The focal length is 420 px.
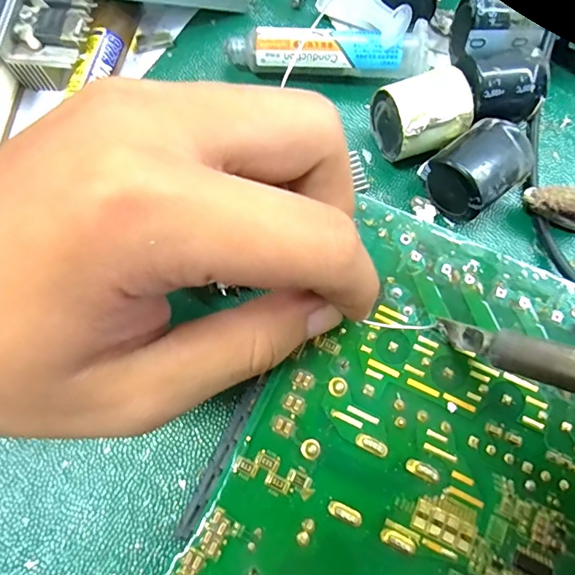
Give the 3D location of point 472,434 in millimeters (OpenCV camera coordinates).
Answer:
(55, 44, 125)

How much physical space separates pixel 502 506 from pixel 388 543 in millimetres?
34

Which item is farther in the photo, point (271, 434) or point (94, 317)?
point (271, 434)

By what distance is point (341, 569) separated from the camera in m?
0.11

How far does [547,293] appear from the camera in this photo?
0.14m

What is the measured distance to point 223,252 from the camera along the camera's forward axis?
0.08m

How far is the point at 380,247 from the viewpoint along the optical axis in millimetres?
144

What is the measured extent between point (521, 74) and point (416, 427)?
14.8 cm

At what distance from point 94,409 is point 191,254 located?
1.70 inches

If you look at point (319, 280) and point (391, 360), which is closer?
point (319, 280)

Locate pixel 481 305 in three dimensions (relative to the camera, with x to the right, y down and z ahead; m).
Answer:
(0.063, 0.006, 0.137)

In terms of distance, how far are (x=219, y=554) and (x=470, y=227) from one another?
6.15 inches

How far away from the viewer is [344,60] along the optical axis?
0.19 metres

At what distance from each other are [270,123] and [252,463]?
0.09m

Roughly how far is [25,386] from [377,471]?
0.305 feet

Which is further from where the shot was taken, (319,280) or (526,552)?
(526,552)

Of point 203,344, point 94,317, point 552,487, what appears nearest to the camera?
point 94,317

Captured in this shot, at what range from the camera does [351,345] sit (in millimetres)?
133

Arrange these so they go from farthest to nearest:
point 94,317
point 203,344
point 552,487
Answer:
point 552,487 → point 203,344 → point 94,317

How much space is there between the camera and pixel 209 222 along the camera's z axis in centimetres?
7.4

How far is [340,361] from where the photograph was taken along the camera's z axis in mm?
132

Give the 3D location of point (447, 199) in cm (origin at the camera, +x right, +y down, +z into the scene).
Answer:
(6.6, -3.6, 17.4)

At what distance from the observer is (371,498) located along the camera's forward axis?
0.12 meters
